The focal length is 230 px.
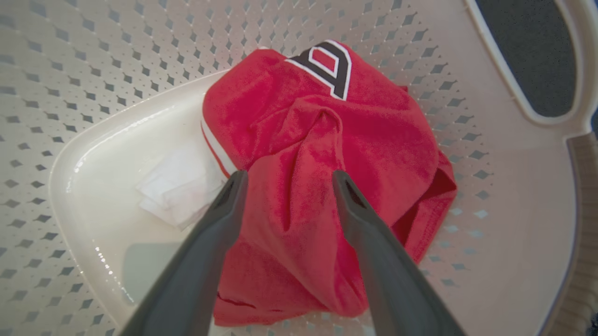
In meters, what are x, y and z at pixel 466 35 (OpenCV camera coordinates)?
(0.087, -0.065, 0.114)

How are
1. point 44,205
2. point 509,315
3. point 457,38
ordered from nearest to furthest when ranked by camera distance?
point 509,315, point 457,38, point 44,205

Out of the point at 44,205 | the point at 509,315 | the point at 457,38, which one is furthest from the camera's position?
the point at 44,205

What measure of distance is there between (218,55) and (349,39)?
0.100 metres

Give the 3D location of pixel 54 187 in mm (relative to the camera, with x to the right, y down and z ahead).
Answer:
(-165, 18, 147)

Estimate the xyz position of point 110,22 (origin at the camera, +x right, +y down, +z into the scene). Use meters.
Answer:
(-0.098, -0.072, 0.113)

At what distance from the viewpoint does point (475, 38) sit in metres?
0.111

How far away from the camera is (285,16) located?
0.537 feet

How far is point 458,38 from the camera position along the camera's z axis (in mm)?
117

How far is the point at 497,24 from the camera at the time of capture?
248mm

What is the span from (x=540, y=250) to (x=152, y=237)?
22.5 cm

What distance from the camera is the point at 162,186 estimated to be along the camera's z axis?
169 millimetres

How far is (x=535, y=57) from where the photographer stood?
9.10 inches

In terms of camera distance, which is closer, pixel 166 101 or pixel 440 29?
pixel 440 29

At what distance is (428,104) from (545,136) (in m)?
0.061

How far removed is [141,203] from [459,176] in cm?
21.8

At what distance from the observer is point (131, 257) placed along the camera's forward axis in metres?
0.157

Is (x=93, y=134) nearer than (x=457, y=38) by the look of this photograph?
No

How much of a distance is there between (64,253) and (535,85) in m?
0.462

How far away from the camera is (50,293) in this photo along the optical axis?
0.426ft

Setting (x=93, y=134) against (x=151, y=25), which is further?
(x=93, y=134)

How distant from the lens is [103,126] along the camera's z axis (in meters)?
0.158

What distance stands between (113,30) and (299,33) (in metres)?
0.120
